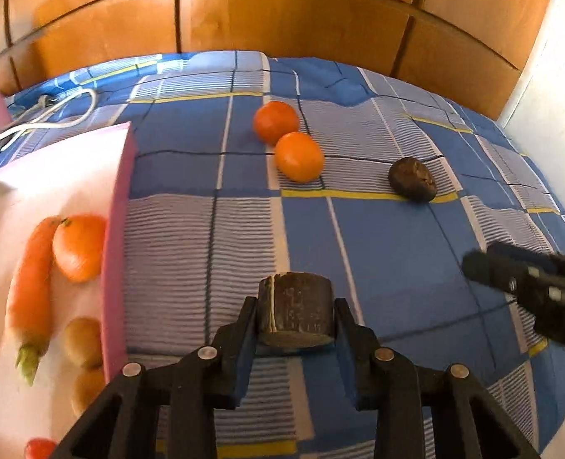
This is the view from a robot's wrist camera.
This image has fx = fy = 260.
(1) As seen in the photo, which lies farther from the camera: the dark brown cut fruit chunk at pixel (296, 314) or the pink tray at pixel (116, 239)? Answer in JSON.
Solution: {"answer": "pink tray"}
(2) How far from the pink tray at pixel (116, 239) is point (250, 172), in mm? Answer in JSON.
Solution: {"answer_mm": 109}
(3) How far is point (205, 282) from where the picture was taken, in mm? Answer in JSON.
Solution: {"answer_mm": 131}
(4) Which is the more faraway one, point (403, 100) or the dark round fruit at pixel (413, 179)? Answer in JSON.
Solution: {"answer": "point (403, 100)"}
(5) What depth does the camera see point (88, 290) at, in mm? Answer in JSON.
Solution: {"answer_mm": 112}
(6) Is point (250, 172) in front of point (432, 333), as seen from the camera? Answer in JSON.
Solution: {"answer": false}
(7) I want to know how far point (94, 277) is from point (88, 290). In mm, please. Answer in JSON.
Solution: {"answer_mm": 11}
